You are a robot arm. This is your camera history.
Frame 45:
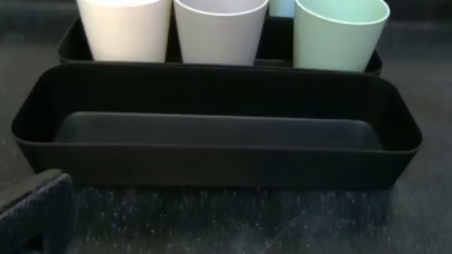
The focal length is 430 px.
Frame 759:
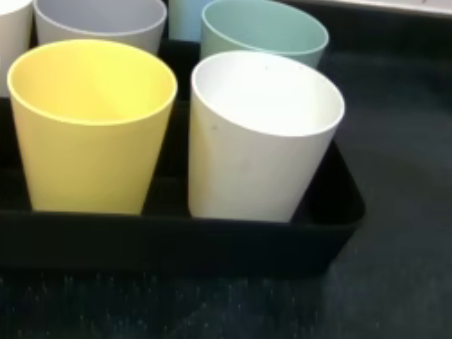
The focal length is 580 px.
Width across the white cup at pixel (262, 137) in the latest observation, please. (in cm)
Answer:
~6.8 cm
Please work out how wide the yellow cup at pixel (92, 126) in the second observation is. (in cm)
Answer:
~6.8 cm
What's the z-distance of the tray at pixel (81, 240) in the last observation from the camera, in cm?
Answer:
~27.4 cm
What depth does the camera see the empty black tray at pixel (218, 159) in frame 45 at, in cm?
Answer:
~27.3 cm
